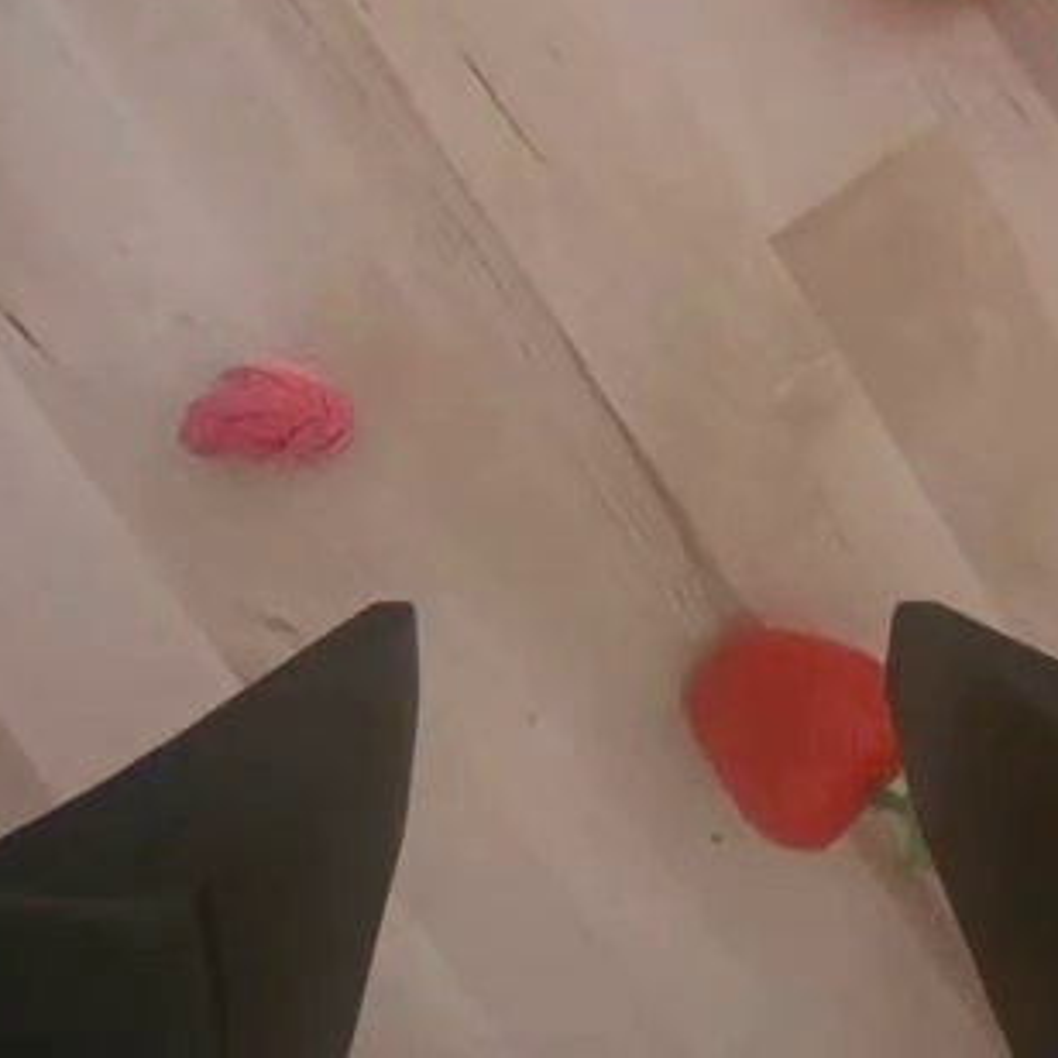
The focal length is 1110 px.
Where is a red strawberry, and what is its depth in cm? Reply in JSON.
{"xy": [784, 699], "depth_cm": 21.5}
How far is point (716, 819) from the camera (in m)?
0.24
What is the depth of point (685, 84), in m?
0.23
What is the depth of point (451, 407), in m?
0.23
